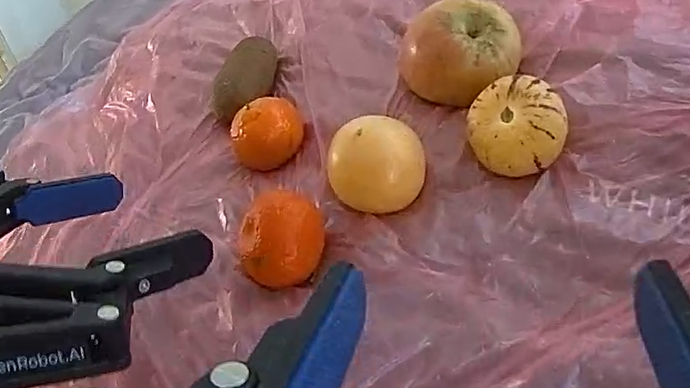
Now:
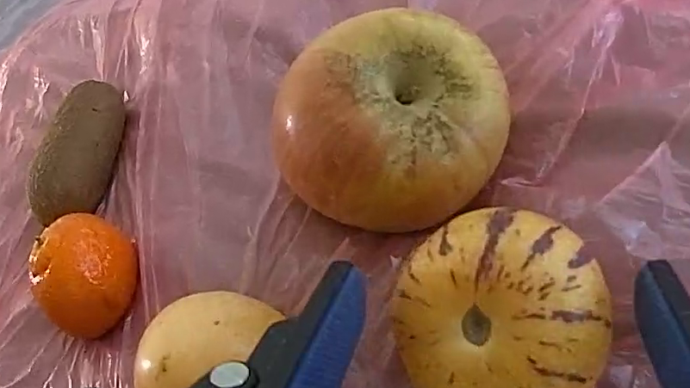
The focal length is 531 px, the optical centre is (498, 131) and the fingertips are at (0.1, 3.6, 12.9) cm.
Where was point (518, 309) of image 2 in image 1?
[525, 103]
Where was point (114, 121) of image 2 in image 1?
[273, 60]
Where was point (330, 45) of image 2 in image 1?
[436, 7]
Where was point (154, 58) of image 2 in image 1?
[301, 25]
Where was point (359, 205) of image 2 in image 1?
[449, 81]
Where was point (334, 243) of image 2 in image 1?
[430, 110]
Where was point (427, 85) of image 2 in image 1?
[483, 28]
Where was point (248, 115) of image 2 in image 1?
[372, 54]
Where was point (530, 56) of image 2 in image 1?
[532, 26]
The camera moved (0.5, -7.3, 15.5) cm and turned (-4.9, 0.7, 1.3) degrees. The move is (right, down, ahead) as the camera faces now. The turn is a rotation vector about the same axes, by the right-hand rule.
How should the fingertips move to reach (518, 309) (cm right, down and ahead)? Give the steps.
Match in image 1: (525, 103)
Lens distortion: small
Corrected for the turn = (525, 103) rotated by (4.9, -0.7, -1.3) degrees = (518, 57)
Disparity in y = 57 - 309 = -252 px
Pixels from centre = 57 - 131 = -74 px
Depth = (focal length × move down - pixels from centre × move ahead) / disparity = (531 × (-7.3) - (-74) × 15.5) / (-252) = (-3876.3 - (-1147)) / (-252) = -2729.3 / (-252) = 10.8 cm
Right of the camera ≈ 0.4 cm
Down from the camera ≈ 3.8 cm
Offset = (right, down, depth) - fingertips = (0.4, 3.8, 10.8) - (0.1, 3.6, 12.9) = (0.3, 0.2, -2.1) cm
Between the fingers? yes
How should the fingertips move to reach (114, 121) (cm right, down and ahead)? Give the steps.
Match in image 1: (273, 60)
Lens distortion: too large to triangulate
Estimated depth ≈ 19.0 cm
Right of the camera ≈ -17.1 cm
Down from the camera ≈ -0.4 cm
Offset = (right, down, depth) - fingertips = (-17.1, -0.4, 19.0) - (0.1, 3.6, 12.9) = (-17.2, -4.0, 6.1) cm
Between the fingers? no
